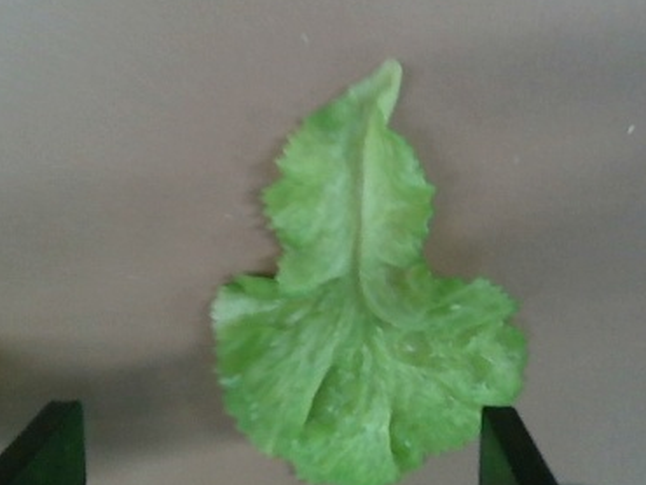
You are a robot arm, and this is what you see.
measured depth of pixel x=117, y=292 (cm) ... 26
depth to pixel x=329, y=34 (cm) ... 24
pixel x=264, y=426 depth value (cm) ... 26
pixel x=306, y=138 distance from viewpoint (cm) ... 24
viewer distance to pixel x=522, y=163 (cm) ... 26
Distance (pixel x=329, y=34, pixel x=37, y=375) (cm) ... 17
